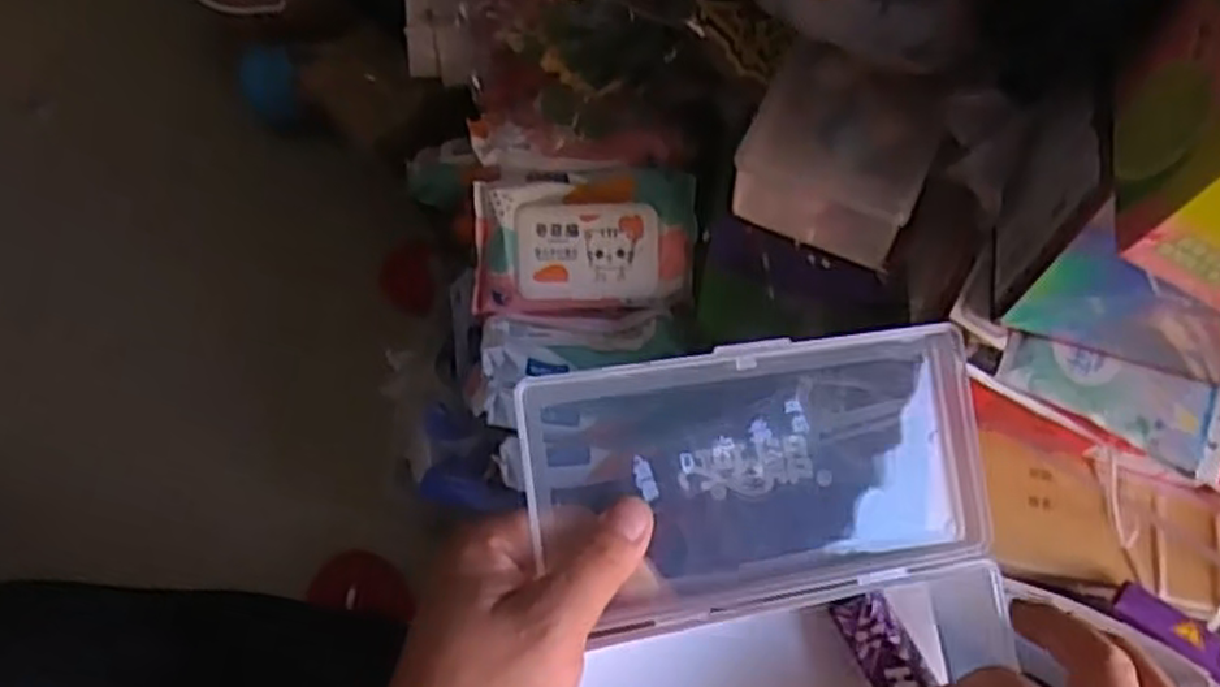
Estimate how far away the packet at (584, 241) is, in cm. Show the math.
Edge pixels: (475, 246), (697, 234)
Physical size ≈ 15.2 cm
Size in pixels = sqrt((697 - 475)^2 + (246 - 234)^2) = 222 px
Focal length ≈ 970 px
Distance = focal length * physical size / size in pixels = 970 * 15.2 / 222 = 66.4 cm
